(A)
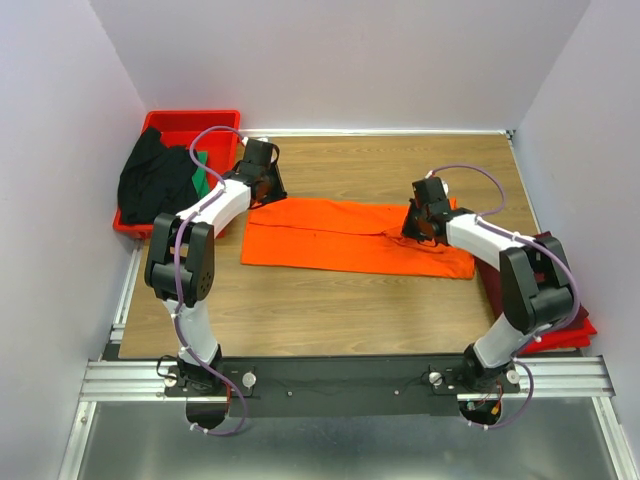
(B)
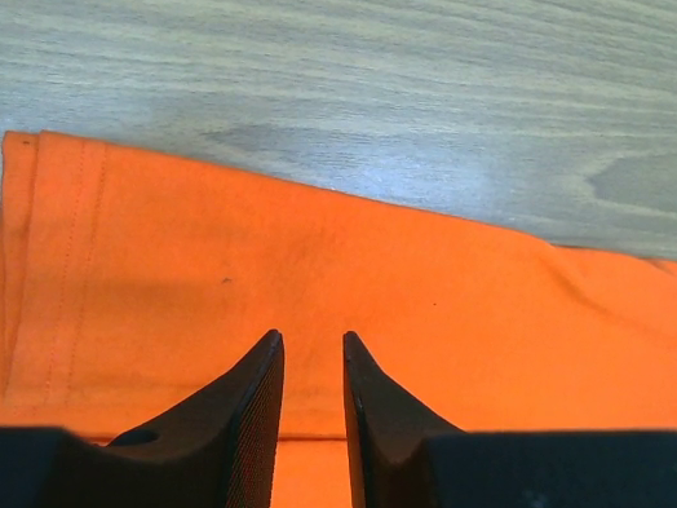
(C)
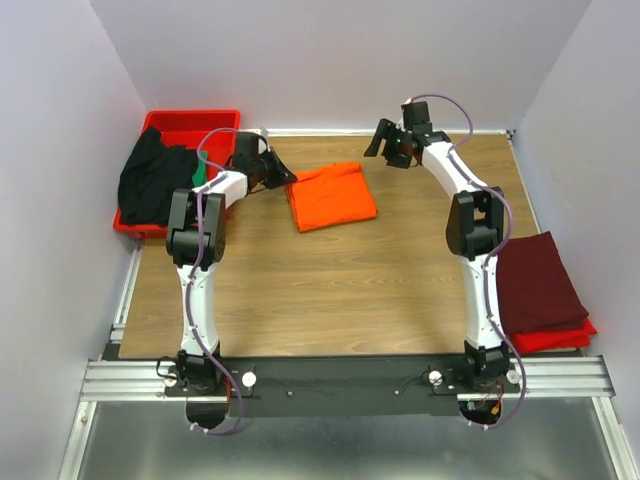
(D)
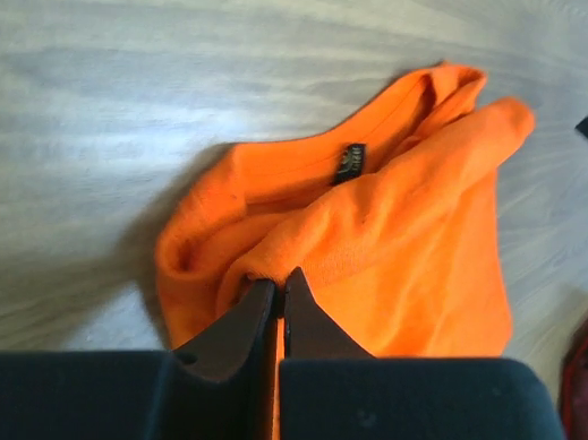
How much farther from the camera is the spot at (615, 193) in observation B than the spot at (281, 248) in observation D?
12.2cm.
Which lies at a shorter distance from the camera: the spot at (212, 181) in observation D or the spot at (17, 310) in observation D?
The spot at (17, 310) in observation D.
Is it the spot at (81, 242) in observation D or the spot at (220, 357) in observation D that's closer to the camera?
The spot at (220, 357) in observation D.
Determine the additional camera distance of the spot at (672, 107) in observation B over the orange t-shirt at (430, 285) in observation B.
4.1cm.
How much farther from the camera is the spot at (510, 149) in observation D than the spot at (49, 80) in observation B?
5.8cm.
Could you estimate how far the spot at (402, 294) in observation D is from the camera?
22.4cm.
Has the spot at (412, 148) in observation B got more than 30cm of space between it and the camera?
Nope.
